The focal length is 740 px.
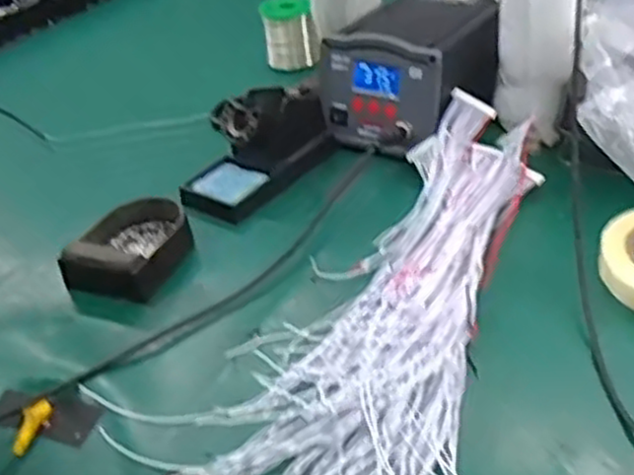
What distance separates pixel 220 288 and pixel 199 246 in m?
0.06

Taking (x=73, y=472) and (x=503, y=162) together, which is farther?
(x=503, y=162)

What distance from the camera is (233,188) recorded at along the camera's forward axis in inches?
26.09

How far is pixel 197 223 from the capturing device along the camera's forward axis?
0.65m

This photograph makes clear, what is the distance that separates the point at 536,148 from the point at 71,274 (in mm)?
431

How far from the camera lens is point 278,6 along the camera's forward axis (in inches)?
33.75

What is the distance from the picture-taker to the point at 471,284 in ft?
1.70

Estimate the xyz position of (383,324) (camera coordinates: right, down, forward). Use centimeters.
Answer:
(4.5, 5.9, 50.1)

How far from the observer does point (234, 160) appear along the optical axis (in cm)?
69.6

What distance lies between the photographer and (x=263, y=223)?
639 millimetres

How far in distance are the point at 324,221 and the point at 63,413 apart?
0.25 meters

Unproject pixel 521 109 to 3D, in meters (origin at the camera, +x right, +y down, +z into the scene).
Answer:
(0.193, -0.121, 0.696)

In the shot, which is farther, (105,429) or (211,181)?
(211,181)

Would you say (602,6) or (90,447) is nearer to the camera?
(90,447)

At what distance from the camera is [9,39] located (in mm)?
1041

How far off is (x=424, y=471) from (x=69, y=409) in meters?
0.23

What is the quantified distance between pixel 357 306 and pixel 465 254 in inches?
3.61

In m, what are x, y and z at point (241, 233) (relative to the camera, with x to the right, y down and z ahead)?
(-0.064, -0.004, 0.633)

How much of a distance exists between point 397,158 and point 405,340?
23.9 cm

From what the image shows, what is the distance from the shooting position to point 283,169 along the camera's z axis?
2.222ft

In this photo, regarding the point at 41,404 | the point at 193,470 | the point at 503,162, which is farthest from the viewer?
the point at 503,162

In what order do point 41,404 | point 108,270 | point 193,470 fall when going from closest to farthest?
1. point 193,470
2. point 41,404
3. point 108,270

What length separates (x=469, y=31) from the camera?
678 millimetres
